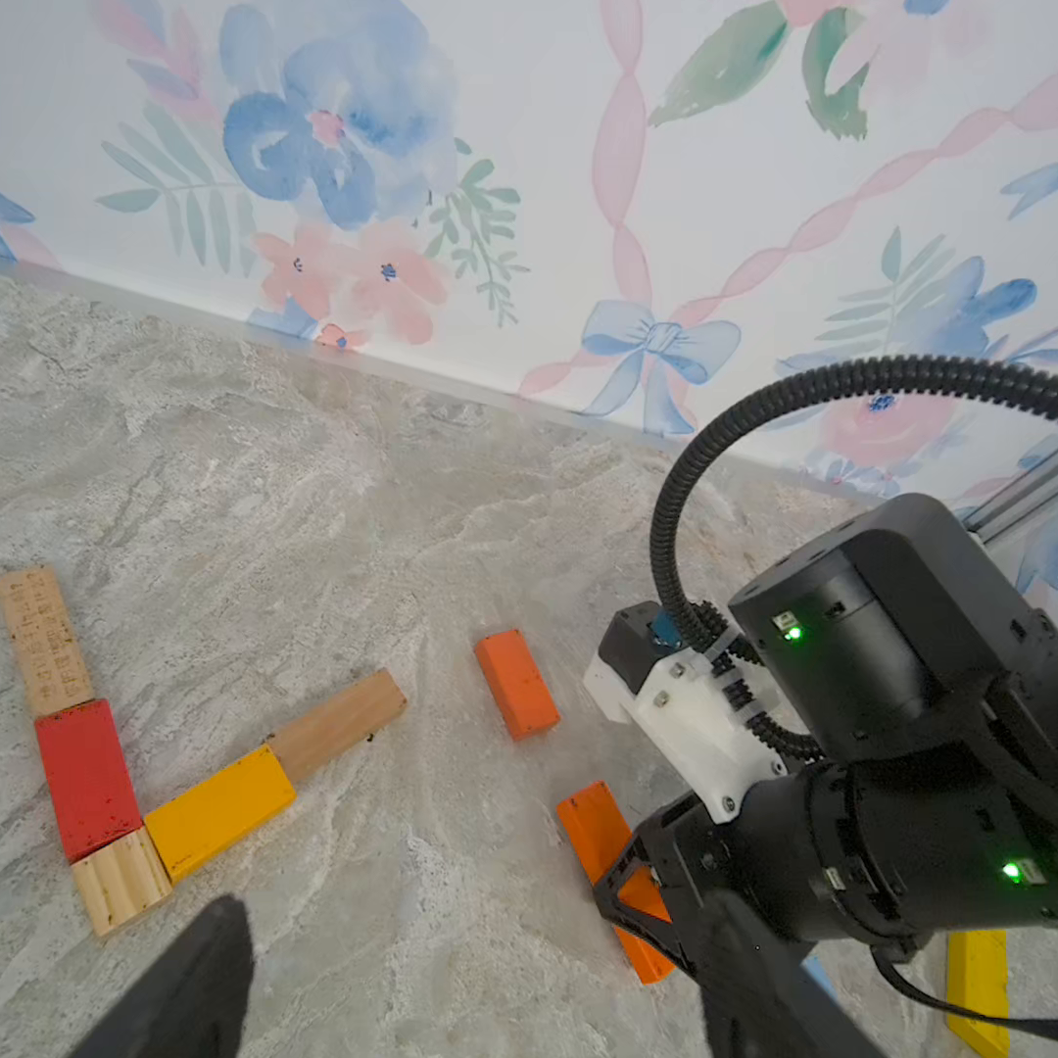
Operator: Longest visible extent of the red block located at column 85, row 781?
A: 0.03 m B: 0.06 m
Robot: B
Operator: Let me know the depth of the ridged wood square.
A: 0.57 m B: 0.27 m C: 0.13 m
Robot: B
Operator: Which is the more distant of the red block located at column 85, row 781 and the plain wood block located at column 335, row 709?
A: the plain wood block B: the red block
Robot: A
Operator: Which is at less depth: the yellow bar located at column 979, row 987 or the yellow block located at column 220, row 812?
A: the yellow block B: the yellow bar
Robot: A
